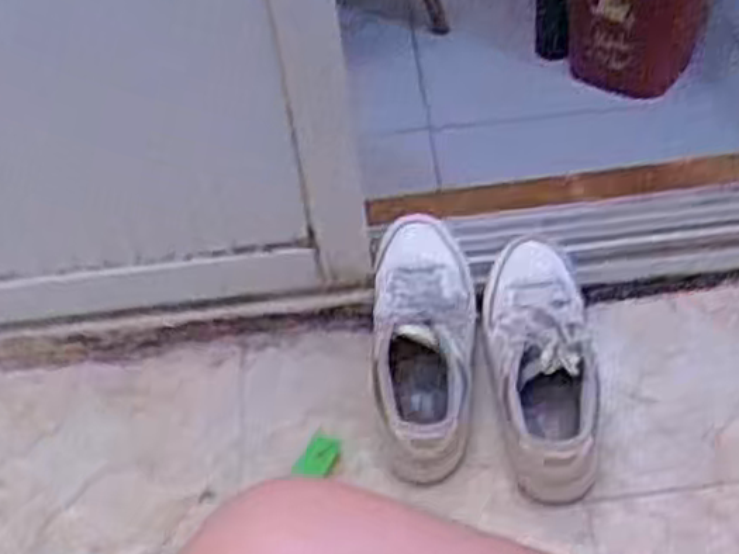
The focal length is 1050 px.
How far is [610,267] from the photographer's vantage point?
3.377 ft

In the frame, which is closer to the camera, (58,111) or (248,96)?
(58,111)

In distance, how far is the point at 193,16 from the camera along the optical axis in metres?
0.803

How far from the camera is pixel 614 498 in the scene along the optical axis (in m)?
0.879

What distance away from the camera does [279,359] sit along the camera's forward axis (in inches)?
40.53

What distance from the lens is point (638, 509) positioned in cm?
87.0

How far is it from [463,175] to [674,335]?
3.147ft

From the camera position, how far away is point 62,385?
102.0 cm

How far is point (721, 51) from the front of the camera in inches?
74.86

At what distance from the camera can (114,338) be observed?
103.0cm

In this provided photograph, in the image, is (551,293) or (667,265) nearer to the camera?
(551,293)

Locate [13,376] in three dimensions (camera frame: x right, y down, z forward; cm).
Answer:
(-34.8, 9.7, 103.3)

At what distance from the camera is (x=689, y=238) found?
1034 millimetres

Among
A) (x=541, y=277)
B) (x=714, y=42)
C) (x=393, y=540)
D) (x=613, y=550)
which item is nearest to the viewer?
(x=393, y=540)

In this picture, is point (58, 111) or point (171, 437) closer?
point (58, 111)

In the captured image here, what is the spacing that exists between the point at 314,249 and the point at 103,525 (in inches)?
12.40

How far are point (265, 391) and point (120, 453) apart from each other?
14.5 cm

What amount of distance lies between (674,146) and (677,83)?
126 millimetres

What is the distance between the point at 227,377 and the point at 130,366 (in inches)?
3.83

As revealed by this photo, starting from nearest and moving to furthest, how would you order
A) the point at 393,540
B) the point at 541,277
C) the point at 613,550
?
the point at 393,540, the point at 613,550, the point at 541,277

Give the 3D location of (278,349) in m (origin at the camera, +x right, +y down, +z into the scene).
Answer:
(-0.090, 0.071, 1.033)

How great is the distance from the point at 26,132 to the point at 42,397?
26.9cm

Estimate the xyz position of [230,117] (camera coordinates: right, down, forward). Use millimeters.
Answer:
(-134, -154, 1010)
